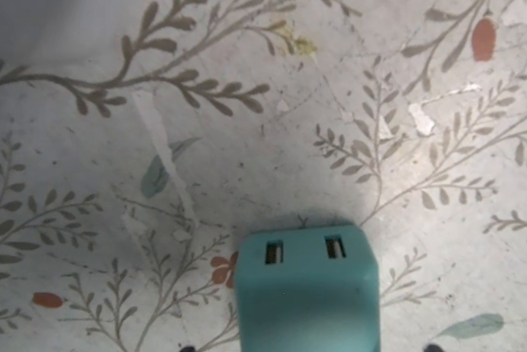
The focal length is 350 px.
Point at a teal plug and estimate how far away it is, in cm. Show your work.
Location: (306, 309)
Opposite edges: (239, 324), (379, 311)
Size in pixels = √((379 - 239)² + (324 - 311)²) = 141 px
Actual size ≈ 3.8 cm
Distance = focal length × actual size / size in pixels = 350 × 3.8 / 141 = 9.4 cm
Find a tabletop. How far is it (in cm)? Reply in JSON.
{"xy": [508, 181], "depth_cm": 11.3}
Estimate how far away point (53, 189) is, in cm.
10.4
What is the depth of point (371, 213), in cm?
11.4
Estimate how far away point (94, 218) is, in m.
0.108
